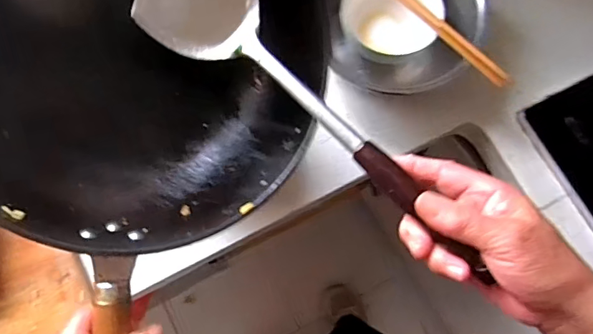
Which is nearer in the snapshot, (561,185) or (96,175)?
(96,175)

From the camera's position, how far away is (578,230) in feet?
2.073

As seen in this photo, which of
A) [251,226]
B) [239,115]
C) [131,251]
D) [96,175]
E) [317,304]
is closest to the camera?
[131,251]

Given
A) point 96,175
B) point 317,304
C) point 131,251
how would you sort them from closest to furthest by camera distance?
1. point 131,251
2. point 96,175
3. point 317,304

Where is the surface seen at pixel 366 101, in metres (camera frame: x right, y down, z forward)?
(0.094, -0.089, 0.663)

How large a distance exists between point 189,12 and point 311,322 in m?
1.124

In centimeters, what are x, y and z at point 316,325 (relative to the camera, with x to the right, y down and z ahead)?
(5.3, 44.4, 135.2)

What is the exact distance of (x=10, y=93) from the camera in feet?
1.235

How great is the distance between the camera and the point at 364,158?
340 millimetres

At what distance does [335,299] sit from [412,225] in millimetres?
1070

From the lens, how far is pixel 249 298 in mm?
1379

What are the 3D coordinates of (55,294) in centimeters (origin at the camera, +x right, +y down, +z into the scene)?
(-28.4, 15.0, 55.2)

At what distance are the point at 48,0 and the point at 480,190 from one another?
36.7 centimetres

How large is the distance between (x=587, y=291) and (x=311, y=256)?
110.7 cm

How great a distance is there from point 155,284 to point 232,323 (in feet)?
2.763

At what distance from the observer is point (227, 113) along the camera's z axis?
46.8 cm

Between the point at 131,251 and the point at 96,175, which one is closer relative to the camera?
the point at 131,251

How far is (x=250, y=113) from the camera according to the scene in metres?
0.464

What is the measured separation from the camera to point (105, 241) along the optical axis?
0.370 meters

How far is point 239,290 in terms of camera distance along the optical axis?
1.379 m

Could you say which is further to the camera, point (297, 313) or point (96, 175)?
point (297, 313)

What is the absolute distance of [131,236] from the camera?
382 millimetres

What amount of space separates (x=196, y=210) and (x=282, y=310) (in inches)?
40.25
